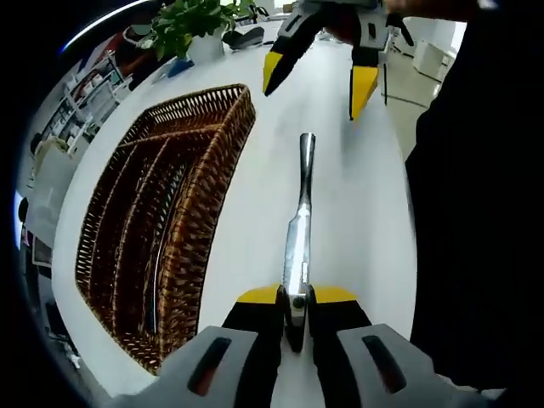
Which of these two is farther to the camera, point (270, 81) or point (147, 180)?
point (147, 180)

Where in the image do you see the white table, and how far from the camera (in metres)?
(365, 195), 0.169 metres

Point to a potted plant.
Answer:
(191, 25)

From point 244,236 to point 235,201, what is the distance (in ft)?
0.13

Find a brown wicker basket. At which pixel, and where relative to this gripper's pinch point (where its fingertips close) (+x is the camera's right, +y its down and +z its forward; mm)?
[204,229], offset (-75, -32, 28)

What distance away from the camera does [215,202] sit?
0.548ft

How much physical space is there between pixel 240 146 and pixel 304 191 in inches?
3.90

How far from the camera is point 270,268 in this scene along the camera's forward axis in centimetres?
14.9

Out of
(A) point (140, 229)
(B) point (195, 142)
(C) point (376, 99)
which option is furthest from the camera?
(C) point (376, 99)

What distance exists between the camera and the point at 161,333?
3.38 inches

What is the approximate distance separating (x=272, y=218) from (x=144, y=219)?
0.493 ft

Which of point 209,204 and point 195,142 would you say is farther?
point 195,142

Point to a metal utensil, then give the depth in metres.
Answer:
(297, 229), 0.151 metres

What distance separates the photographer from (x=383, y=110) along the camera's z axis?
226mm

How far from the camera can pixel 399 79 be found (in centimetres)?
157.9

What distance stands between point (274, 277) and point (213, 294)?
2.40 inches

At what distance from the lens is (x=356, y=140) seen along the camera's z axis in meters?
0.20

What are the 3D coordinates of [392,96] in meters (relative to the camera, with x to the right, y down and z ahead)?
(1.093, -1.192, 1.379)

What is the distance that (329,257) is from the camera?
0.15m

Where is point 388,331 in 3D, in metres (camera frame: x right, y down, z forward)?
(0.042, 0.051, 0.053)

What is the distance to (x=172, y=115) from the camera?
0.808 ft
